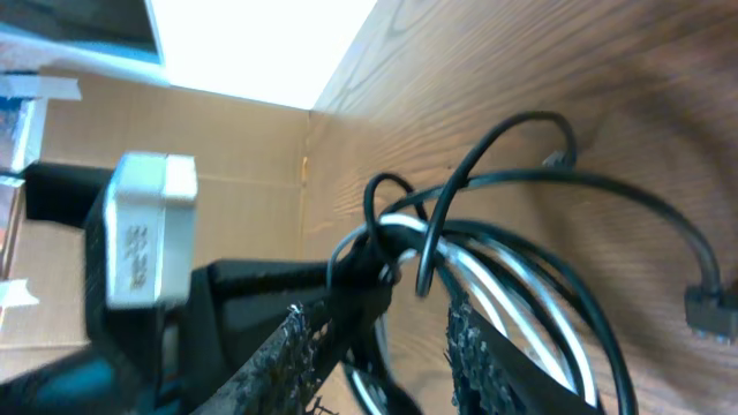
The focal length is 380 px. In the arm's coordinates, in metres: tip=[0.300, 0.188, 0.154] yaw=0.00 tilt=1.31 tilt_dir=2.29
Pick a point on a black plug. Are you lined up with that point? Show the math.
Black plug: pixel (710, 309)
Going straight down, the gripper lands: right of the image
Gap right in the image ≈ -0.006 m
Gap up in the image ≈ 0.017 m
Image right, in the arm's axes = (cos(yaw), sin(yaw)) = (cos(0.00), sin(0.00)) = (1.000, 0.000)
Image up, in the arm's axes = (-sin(yaw), cos(yaw)) = (0.000, 1.000)
Move = gap right × image right + gap up × image up = -0.006 × (1.000, 0.000) + 0.017 × (0.000, 1.000) = (-0.006, 0.017) m
Target = tip + move = (0.300, 0.188) + (-0.006, 0.017) = (0.294, 0.205) m
Distance to move = √((-0.006)² + 0.017²) = 0.018 m
Lined up (within 0.02 m)? 0.018 < 0.02, so yes
